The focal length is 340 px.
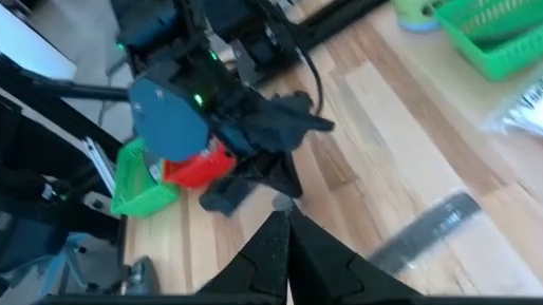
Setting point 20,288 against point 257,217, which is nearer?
point 257,217

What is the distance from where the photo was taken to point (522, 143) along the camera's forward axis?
0.353m

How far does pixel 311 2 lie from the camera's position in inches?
27.94

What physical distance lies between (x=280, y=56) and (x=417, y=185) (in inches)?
13.66

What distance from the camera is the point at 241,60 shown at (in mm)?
665

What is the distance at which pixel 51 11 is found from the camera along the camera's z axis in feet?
14.547

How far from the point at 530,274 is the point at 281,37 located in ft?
1.590

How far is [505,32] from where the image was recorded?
43.4 centimetres

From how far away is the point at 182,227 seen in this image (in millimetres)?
532

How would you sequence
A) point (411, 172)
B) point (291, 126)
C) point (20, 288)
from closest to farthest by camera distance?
point (291, 126)
point (411, 172)
point (20, 288)

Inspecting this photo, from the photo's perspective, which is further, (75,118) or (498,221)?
(75,118)

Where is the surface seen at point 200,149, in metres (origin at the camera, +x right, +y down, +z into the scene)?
(-0.058, -0.002, 0.278)

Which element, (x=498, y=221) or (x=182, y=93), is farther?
(x=498, y=221)

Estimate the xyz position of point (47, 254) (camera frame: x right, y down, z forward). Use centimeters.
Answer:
(-109.2, 49.8, 158.9)

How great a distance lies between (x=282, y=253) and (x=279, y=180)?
1.052 feet

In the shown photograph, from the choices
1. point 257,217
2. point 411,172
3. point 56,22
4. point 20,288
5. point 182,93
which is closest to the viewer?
point 182,93

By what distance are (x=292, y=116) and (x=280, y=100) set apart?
3.0 cm

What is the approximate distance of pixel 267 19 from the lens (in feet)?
1.914

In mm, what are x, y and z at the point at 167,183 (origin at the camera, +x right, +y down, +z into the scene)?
(-166, 49, 537)

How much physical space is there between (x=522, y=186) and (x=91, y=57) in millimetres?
4478

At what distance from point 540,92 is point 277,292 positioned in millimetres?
394

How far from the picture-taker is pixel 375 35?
0.555 m

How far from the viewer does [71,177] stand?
0.777 m
